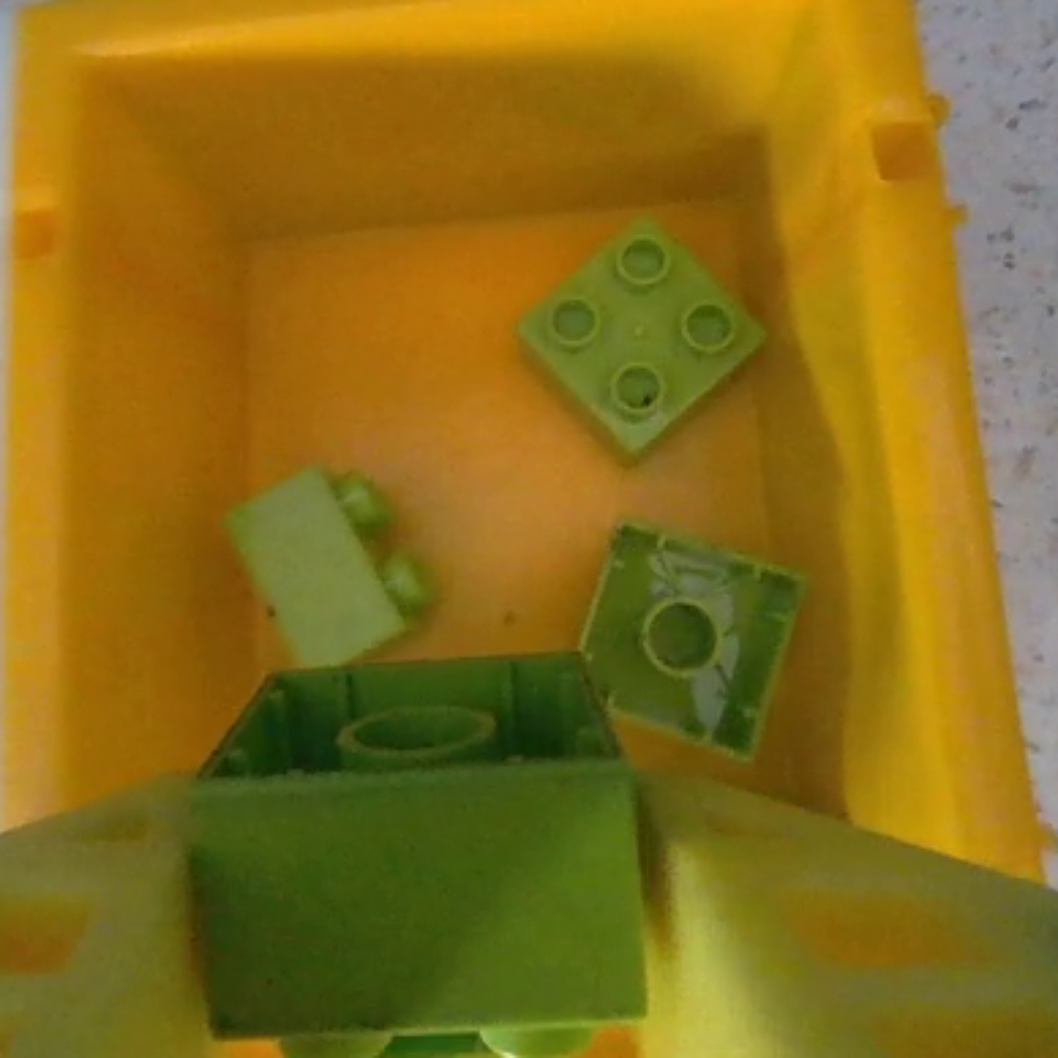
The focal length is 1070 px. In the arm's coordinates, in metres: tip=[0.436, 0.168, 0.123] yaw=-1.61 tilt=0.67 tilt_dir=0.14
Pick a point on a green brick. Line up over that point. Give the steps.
Green brick: at (415, 849)
Going straight down, the gripper lands at: (426, 827)
Offset right in the picture ~ 0.002 m
Offset up in the picture ~ 0.001 m
Picture right, in the arm's axes = (cos(yaw), sin(yaw)) = (cos(-1.61), sin(-1.61)) = (-0.039, -0.999)
Picture up, in the arm's axes = (-sin(yaw), cos(yaw)) = (0.999, -0.039)
Move = offset right * picture right + offset up * picture up = 0.002 * (-0.039, -0.999) + 0.001 * (0.999, -0.039) = (0.001, -0.002) m
Goal = tip + move = (0.436, 0.168) + (0.001, -0.002) = (0.437, 0.166) m
Distance to move = sqrt(0.001**2 + (-0.002)**2) = 0.002 m
Already lined up (within 0.02 m)? 0.002 < 0.02, so yes
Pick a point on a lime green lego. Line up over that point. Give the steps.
Lime green lego: at (639, 336)
Going straight down, the gripper lands at: (426, 827)
Offset right in the picture ~ 0.026 m
Offset up in the picture ~ 0.067 m
Picture right, in the arm's axes = (cos(yaw), sin(yaw)) = (cos(-1.61), sin(-1.61)) = (-0.039, -0.999)
Picture up, in the arm's axes = (-sin(yaw), cos(yaw)) = (0.999, -0.039)
Move = offset right * picture right + offset up * picture up = 0.026 * (-0.039, -0.999) + 0.067 * (0.999, -0.039) = (0.066, -0.029) m
Goal = tip + move = (0.436, 0.168) + (0.066, -0.029) = (0.502, 0.139) m
Distance to move = sqrt(0.066**2 + (-0.029)**2) = 0.072 m
Already lined up (within 0.02 m)? 0.072 >= 0.02, so no
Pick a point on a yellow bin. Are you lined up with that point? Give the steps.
Yellow bin: at (301, 194)
Going straight down, the gripper lands at: (426, 827)
Offset right in the picture ~ -0.033 m
Offset up in the picture ~ 0.097 m
Picture right, in the arm's axes = (cos(yaw), sin(yaw)) = (cos(-1.61), sin(-1.61)) = (-0.039, -0.999)
Picture up, in the arm's axes = (-sin(yaw), cos(yaw)) = (0.999, -0.039)
Move = offset right * picture right + offset up * picture up = -0.033 * (-0.039, -0.999) + 0.097 * (0.999, -0.039) = (0.098, 0.029) m
Goal = tip + move = (0.436, 0.168) + (0.098, 0.029) = (0.534, 0.197) m
Distance to move = sqrt(0.098**2 + 0.029**2) = 0.102 m
Lined up (within 0.02 m)? 0.102 >= 0.02, so no
